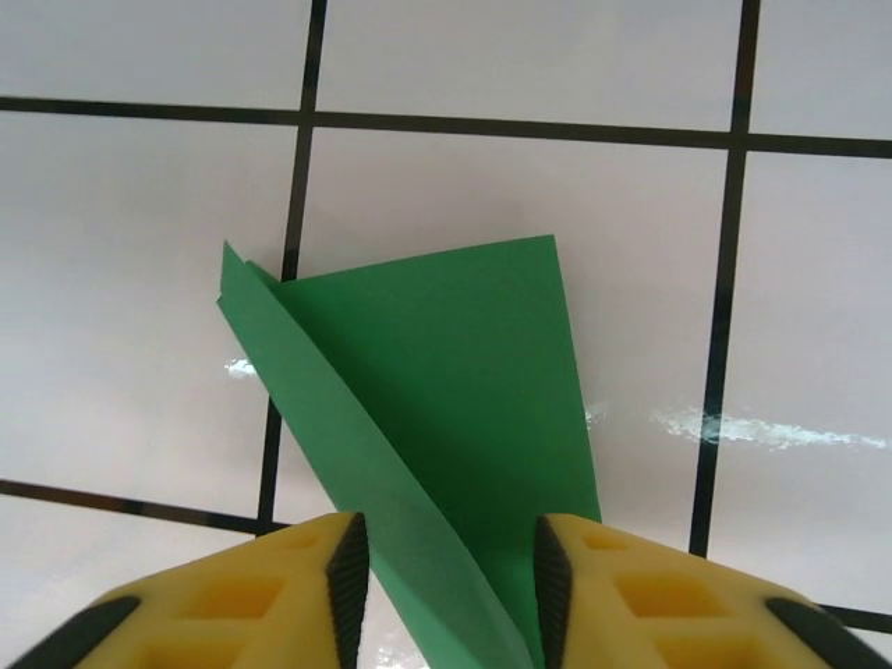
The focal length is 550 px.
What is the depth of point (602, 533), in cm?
8.2
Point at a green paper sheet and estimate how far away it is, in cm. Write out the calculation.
Position in the image: (420, 375)
Endpoints: (314, 467), (584, 426)
Size in pixels = √((584 - 314)² + (467 - 426)²) = 273 px
True size ≈ 6.0 cm
Distance = focal length × true size / size in pixels = 550 × 6.0 / 273 = 12.1 cm
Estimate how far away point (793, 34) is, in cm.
11.9
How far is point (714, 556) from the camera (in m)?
0.12
